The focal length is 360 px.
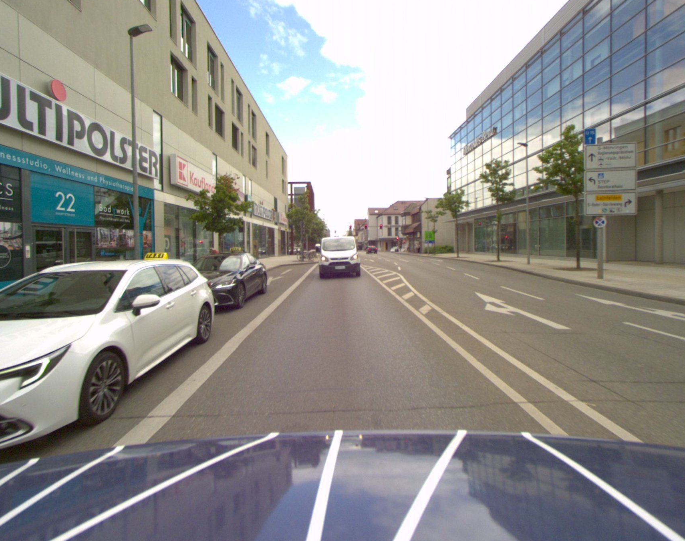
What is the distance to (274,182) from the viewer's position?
4697cm

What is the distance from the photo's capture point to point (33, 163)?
9.91m

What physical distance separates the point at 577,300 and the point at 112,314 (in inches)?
466

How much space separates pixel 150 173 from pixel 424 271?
15324 mm

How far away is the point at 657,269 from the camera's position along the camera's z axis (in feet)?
62.1

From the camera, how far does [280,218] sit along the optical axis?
167 feet

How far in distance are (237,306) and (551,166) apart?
62.8 feet

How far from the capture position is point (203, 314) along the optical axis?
6.27m

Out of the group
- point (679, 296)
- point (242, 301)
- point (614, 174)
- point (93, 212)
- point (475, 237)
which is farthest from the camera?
point (475, 237)

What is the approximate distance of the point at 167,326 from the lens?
475cm

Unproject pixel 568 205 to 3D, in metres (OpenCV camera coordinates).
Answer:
(16.20, -4.70, 26.10)

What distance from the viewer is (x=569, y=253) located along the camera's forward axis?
26.5 meters

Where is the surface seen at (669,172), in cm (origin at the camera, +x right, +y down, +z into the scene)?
(1625, -487, 1802)

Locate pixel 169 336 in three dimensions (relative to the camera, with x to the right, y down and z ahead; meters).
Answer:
(-2.27, 0.85, 4.80)

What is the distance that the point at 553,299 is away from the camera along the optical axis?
11.3 metres

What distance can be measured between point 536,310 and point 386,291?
475cm

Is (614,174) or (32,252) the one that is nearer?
(32,252)

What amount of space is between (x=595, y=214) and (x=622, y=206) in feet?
3.30

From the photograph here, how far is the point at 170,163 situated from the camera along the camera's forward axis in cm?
1779

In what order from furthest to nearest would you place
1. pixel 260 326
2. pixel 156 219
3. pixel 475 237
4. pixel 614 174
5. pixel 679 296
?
pixel 475 237
pixel 156 219
pixel 614 174
pixel 679 296
pixel 260 326

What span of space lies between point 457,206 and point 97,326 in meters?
38.9

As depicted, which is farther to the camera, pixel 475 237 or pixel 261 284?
pixel 475 237

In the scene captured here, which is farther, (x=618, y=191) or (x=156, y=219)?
(x=156, y=219)
